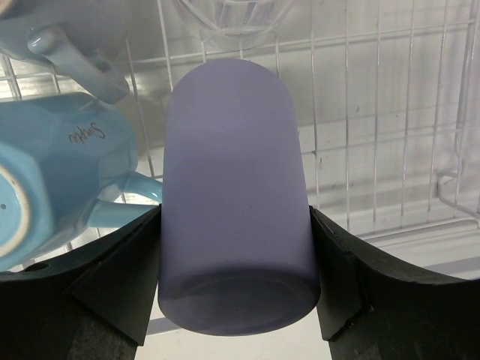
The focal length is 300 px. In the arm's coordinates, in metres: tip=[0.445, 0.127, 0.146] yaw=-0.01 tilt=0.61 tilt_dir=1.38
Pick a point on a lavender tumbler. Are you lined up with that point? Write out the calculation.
Lavender tumbler: at (232, 187)
Where the gripper would land if lowered straight down: (235, 214)
Offset right in the image ~ -0.003 m
Offset up in the image ~ 0.025 m
Image right, in the arm's axes = (cos(yaw), sin(yaw)) = (cos(-0.01), sin(-0.01)) = (1.000, -0.010)
Image up, in the arm's axes = (-sin(yaw), cos(yaw)) = (0.010, 1.000)
Move = offset right * image right + offset up * image up = -0.003 * (1.000, -0.010) + 0.025 * (0.010, 1.000) = (-0.003, 0.025) m
Goal = tip + move = (0.445, 0.127) + (-0.003, 0.025) = (0.442, 0.152) m
Length of the move = sqrt((-0.003)**2 + 0.025**2) = 0.025 m
Lined up (within 0.02 m)? 0.025 >= 0.02, so no
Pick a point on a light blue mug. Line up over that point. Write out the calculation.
Light blue mug: at (60, 150)
Where the gripper would land if lowered straight down: (235, 214)
Offset right in the image ~ -0.074 m
Offset up in the image ~ 0.036 m
Image right, in the arm's axes = (cos(yaw), sin(yaw)) = (cos(-0.01), sin(-0.01)) = (1.000, -0.010)
Image up, in the arm's axes = (-sin(yaw), cos(yaw)) = (0.010, 1.000)
Move = offset right * image right + offset up * image up = -0.074 * (1.000, -0.010) + 0.036 * (0.010, 1.000) = (-0.074, 0.037) m
Goal = tip + move = (0.445, 0.127) + (-0.074, 0.037) = (0.371, 0.164) m
Length of the move = sqrt((-0.074)**2 + 0.037**2) = 0.083 m
Lined up to begin with (within 0.02 m)? 0.083 >= 0.02, so no
